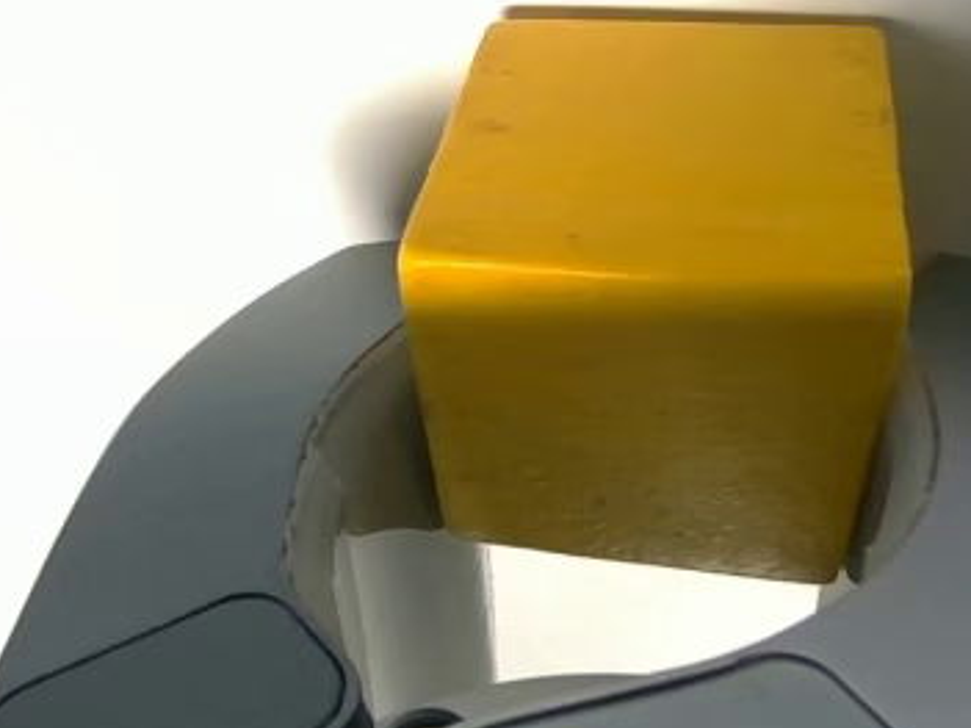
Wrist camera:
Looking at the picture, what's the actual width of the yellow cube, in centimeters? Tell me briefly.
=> About 3.9cm, judging by the image.
